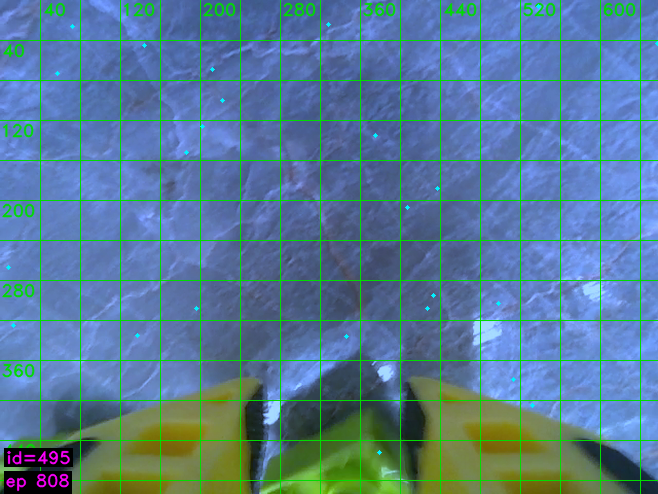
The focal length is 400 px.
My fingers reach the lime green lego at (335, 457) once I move 0 cm right, 1 cm down and 1 cm back.
